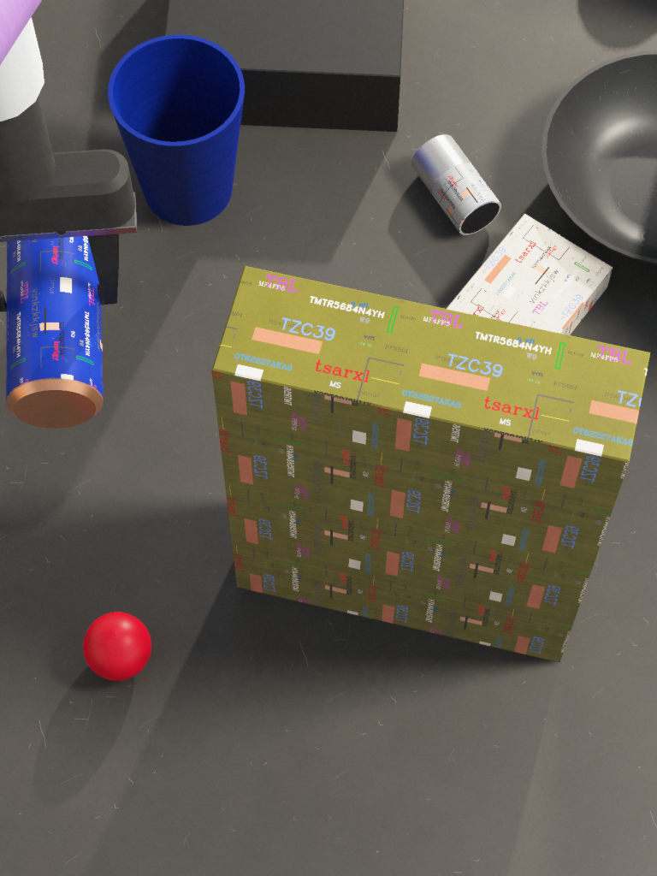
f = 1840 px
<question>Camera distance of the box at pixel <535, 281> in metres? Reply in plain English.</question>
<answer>Close to 1.18 meters.</answer>
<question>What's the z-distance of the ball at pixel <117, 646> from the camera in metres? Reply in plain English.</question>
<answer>The ball at pixel <117, 646> sits about 1.06 meters away.</answer>
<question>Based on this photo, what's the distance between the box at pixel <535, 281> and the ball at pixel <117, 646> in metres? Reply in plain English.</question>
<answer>I get 0.36 meters.</answer>
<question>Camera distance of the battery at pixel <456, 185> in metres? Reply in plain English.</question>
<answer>It's 1.21 meters away.</answer>
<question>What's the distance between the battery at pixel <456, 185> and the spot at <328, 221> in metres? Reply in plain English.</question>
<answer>Around 0.09 meters, point to point.</answer>
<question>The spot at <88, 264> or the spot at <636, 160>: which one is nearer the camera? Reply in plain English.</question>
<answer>That would be the spot at <88, 264>.</answer>
